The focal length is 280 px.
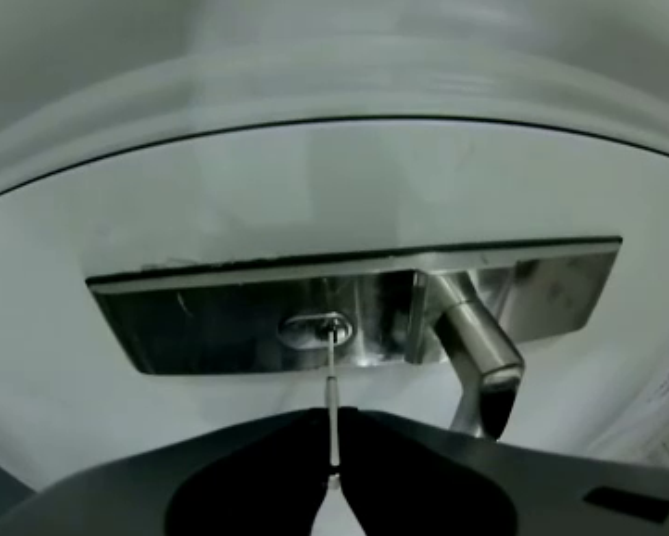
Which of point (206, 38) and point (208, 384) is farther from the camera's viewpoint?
point (208, 384)

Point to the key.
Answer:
[330,401]

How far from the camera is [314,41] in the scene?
0.277 ft

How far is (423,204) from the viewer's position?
0.121 metres

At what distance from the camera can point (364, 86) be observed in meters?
0.095

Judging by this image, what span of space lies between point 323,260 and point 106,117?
11.4cm

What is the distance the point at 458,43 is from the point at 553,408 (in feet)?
1.135

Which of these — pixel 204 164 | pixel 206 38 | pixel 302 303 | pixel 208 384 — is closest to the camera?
pixel 206 38

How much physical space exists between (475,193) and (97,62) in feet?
0.562

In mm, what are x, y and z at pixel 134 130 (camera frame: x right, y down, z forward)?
(-81, -57, 93)

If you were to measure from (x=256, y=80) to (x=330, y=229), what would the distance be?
67 mm

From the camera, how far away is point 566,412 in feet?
0.842

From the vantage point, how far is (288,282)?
125mm

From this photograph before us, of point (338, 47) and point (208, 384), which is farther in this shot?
point (208, 384)

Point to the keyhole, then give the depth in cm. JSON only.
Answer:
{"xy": [317, 331], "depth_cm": 14.0}

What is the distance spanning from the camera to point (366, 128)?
104 millimetres

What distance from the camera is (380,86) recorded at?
0.313 feet

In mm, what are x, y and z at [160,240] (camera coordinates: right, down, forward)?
(-81, -13, 117)

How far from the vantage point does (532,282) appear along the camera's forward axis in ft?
0.449
